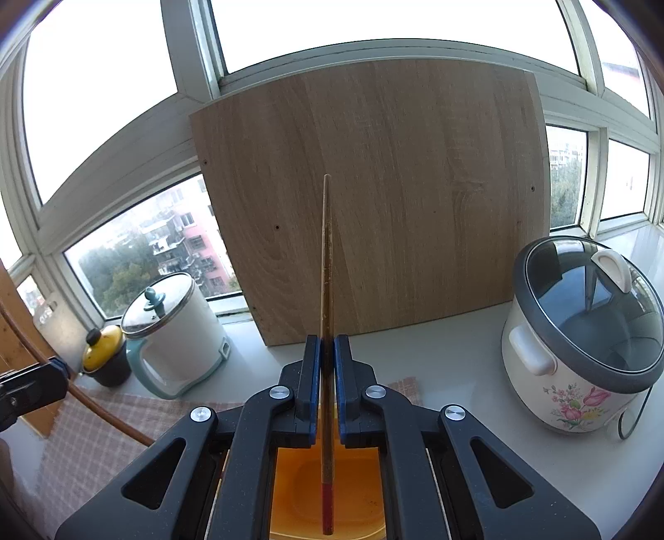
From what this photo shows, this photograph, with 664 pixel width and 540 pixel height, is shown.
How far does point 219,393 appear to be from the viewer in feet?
1.23

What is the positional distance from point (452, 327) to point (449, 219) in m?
0.18

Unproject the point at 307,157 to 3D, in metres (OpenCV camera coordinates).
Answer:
(-0.026, -0.155, 0.306)

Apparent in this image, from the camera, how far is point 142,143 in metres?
0.30

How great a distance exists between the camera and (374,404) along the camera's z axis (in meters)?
0.07

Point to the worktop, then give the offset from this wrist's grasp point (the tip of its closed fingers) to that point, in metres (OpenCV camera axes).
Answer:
(456, 366), offset (0.190, 0.096, 0.197)

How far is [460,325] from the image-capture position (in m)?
0.39

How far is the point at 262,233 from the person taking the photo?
1.164 feet

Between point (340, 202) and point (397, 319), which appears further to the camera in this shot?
point (397, 319)

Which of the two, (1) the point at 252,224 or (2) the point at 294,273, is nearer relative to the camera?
(1) the point at 252,224

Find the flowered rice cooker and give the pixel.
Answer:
(581, 345)

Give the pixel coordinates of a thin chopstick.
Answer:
[327,257]

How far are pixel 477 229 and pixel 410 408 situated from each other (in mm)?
354

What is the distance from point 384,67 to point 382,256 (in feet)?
0.89

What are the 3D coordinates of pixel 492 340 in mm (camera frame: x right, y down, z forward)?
(267, 104, 340)

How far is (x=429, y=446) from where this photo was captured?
63mm

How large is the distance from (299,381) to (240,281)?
0.33 meters

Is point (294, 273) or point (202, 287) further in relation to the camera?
point (202, 287)

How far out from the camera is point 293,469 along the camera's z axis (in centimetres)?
24.1

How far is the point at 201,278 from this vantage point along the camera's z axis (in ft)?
1.80
